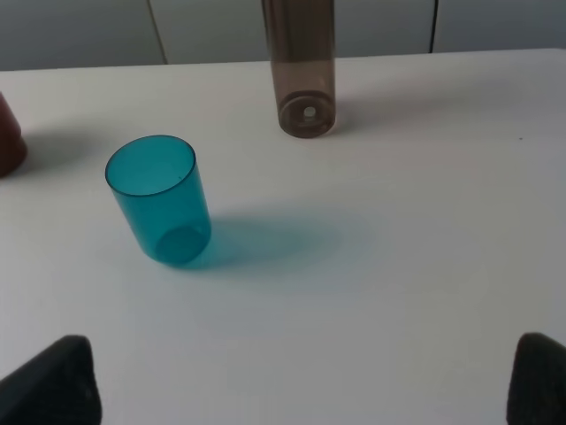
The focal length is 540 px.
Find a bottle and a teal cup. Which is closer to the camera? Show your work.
Bottle: pixel (301, 72), depth ≈ 49.5 cm
Teal cup: pixel (160, 199), depth ≈ 39.2 cm
Depths: 39.2 < 49.5
Closer to the camera: teal cup
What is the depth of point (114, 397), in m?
0.380
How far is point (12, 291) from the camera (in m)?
0.449
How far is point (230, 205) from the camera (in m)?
0.489
